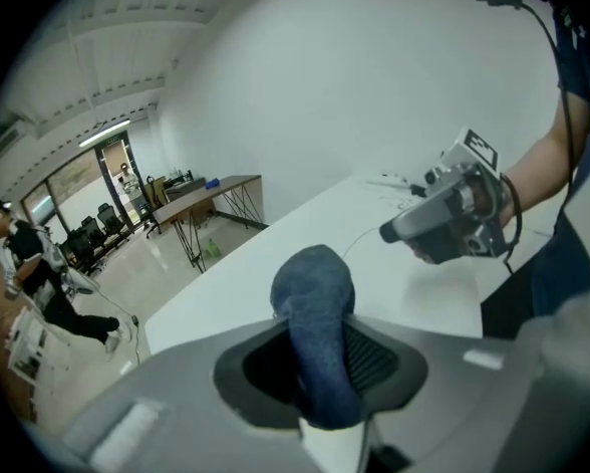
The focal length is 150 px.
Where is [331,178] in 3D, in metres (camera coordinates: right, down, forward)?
(0.265, -0.433, 1.056)

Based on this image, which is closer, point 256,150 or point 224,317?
point 224,317

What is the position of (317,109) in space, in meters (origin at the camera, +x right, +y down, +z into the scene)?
(0.131, -0.848, 0.835)

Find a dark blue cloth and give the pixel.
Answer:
(315, 288)

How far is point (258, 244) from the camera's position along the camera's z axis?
44.9cm

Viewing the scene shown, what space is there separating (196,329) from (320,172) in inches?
44.93

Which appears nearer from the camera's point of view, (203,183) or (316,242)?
(316,242)

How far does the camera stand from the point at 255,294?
0.999 feet

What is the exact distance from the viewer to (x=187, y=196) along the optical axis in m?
1.380

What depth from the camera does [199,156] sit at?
201.7 centimetres

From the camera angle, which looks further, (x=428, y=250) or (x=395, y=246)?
(x=395, y=246)

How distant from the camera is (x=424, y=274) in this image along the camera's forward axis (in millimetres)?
249

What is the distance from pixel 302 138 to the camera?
1016 mm

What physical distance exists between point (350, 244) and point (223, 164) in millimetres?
1978

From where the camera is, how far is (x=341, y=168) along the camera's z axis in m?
0.967

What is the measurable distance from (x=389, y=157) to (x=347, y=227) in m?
0.666

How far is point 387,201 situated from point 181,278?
82.40 inches

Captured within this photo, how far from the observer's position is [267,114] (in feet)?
3.495
